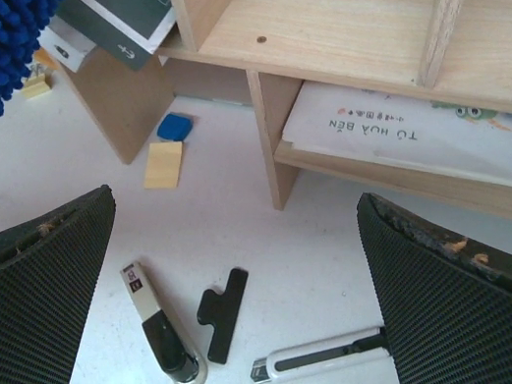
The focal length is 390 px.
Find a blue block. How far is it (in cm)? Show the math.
Position in the image: (174, 129)
Opposite edges: (160, 124), (189, 131)
Apparent span = √((189 - 160)² + (131 - 124)²) = 30 px
Real span ≈ 4.6 cm
Depth = focal length · real span / apparent span = 390 · 4.6 / 30 = 59.8 cm
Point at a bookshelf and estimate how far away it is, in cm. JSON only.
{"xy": [464, 37], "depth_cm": 28.4}
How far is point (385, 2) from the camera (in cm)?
32.6
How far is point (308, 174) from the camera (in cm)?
53.0
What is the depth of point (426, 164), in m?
0.355
